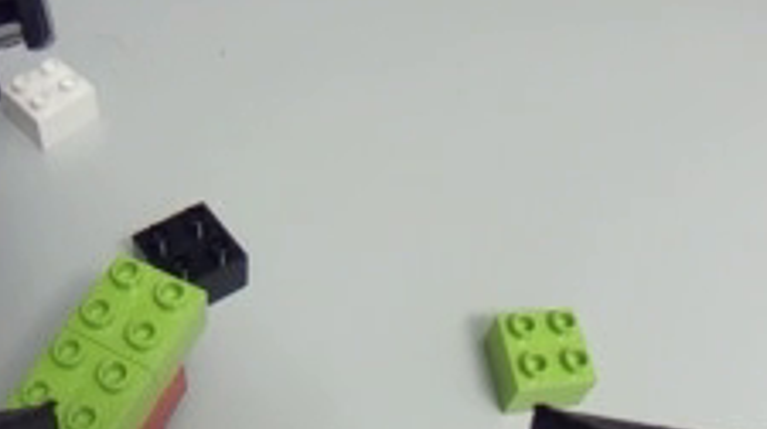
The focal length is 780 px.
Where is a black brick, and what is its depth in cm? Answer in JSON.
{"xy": [192, 250], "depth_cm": 27.8}
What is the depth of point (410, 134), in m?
0.351
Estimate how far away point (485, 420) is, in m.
0.262
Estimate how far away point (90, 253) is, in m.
0.297
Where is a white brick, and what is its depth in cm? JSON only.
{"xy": [46, 97], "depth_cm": 32.2}
